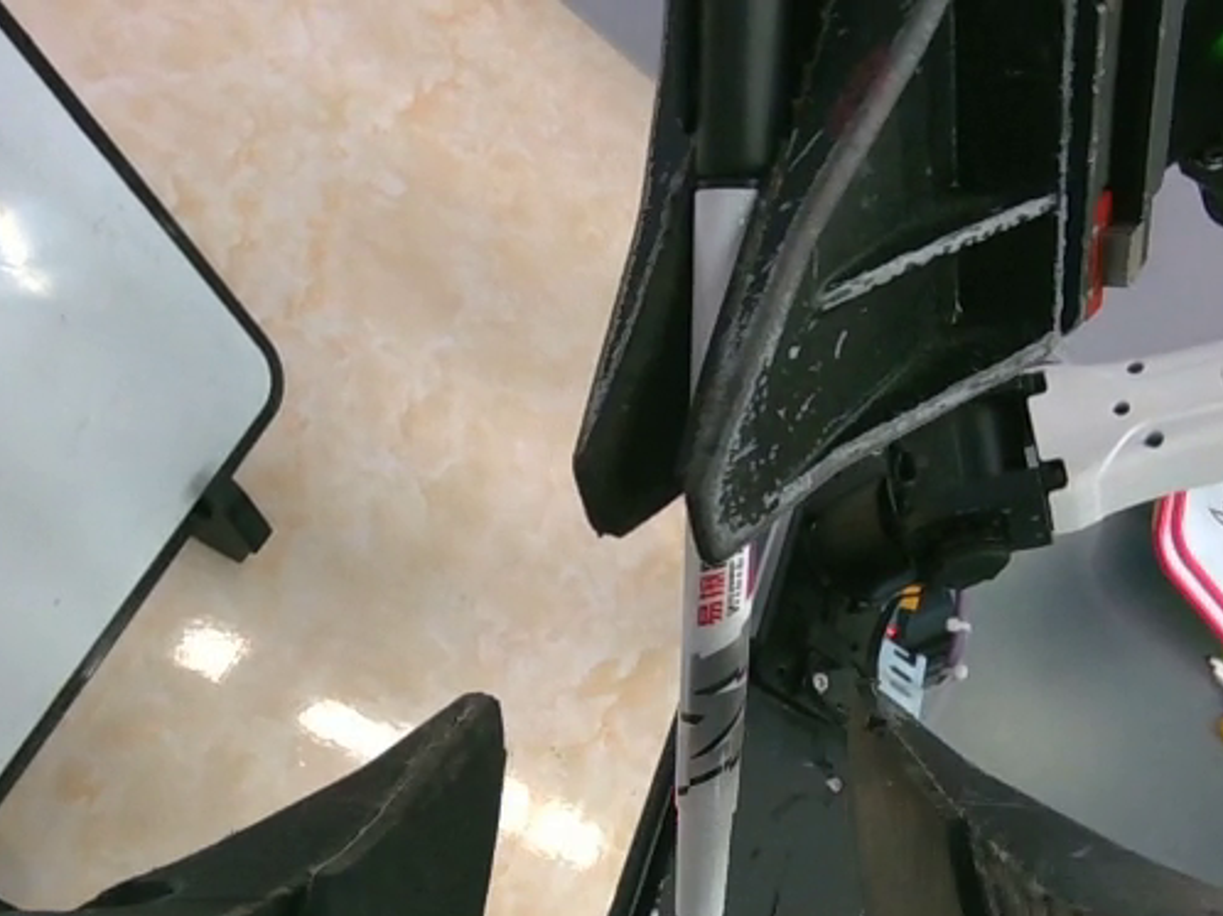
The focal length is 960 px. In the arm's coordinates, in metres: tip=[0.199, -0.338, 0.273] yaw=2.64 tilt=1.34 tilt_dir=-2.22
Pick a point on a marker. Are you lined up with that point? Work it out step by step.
Marker: at (740, 99)
Where the gripper would land if lowered vertically: (669, 714)
Offset right in the picture: about -0.020 m, ignoring height (the point only appears right of the landing spot because of the viewpoint)
Offset up in the picture: about 0.070 m
Picture right, in the arm's axes = (cos(yaw), sin(yaw)) = (cos(2.64), sin(2.64)) = (-0.877, 0.481)
Picture up, in the arm's axes = (-sin(yaw), cos(yaw)) = (-0.481, -0.877)
Move = offset right * picture right + offset up * picture up = -0.020 * (-0.877, 0.481) + 0.070 * (-0.481, -0.877) = (-0.016, -0.071) m
New position = tip + move = (0.199, -0.338) + (-0.016, -0.071) = (0.183, -0.409) m
Length of the move = sqrt((-0.016)^2 + (-0.071)^2) = 0.073 m
Lined up (within 0.02 m)? 0.073 >= 0.02, so no
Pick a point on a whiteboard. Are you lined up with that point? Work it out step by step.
Whiteboard: at (65, 379)
Where the gripper would land if lowered vertically: (669, 714)
Offset right in the picture: about -0.111 m
Offset up in the picture: about 0.138 m
Picture right, in the arm's axes = (cos(yaw), sin(yaw)) = (cos(2.64), sin(2.64)) = (-0.877, 0.481)
Picture up, in the arm's axes = (-sin(yaw), cos(yaw)) = (-0.481, -0.877)
Move = offset right * picture right + offset up * picture up = -0.111 * (-0.877, 0.481) + 0.138 * (-0.481, -0.877) = (0.031, -0.174) m
New position = tip + move = (0.199, -0.338) + (0.031, -0.174) = (0.230, -0.512) m
Length of the move = sqrt(0.031^2 + (-0.174)^2) = 0.177 m
Lined up (within 0.02 m)? 0.177 >= 0.02, so no
